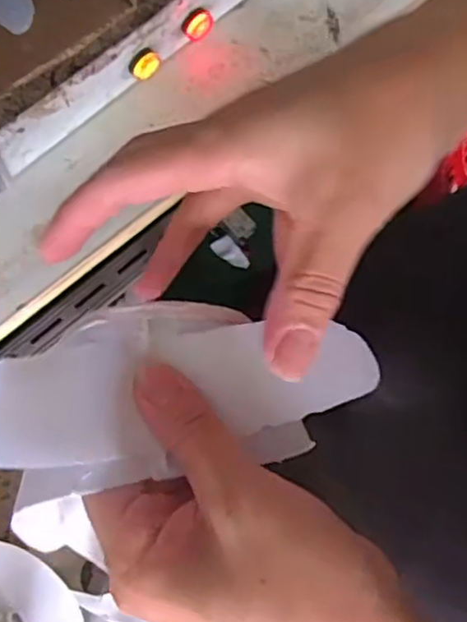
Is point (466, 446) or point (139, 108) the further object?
point (139, 108)

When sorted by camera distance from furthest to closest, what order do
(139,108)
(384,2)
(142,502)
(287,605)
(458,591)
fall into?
(384,2)
(139,108)
(458,591)
(142,502)
(287,605)

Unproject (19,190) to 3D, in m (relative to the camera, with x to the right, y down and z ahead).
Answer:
(-0.192, -0.108, 0.547)

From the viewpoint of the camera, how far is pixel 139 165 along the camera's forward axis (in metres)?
0.214

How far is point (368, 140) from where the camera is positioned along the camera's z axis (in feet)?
0.626

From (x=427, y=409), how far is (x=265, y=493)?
0.397 feet

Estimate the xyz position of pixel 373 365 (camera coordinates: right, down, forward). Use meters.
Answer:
(0.052, 0.019, 0.249)

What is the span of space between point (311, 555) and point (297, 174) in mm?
114

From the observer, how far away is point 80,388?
225 mm

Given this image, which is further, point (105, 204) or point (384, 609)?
point (105, 204)

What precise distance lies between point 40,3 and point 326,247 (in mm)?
424

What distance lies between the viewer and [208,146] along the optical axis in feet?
0.676

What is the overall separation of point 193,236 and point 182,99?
36.4 cm

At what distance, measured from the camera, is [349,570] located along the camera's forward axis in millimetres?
203

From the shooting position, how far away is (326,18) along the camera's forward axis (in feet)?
2.032

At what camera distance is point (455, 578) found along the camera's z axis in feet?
1.037

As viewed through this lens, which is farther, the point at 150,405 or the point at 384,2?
the point at 384,2

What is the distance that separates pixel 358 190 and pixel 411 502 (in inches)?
7.60

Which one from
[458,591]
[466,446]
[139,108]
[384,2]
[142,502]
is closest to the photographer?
[142,502]

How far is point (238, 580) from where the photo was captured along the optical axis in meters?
0.199

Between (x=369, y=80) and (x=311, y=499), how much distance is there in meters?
0.133

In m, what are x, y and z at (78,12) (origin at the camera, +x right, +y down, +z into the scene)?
(-0.129, -0.250, 0.500)

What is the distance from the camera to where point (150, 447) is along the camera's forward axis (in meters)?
0.232
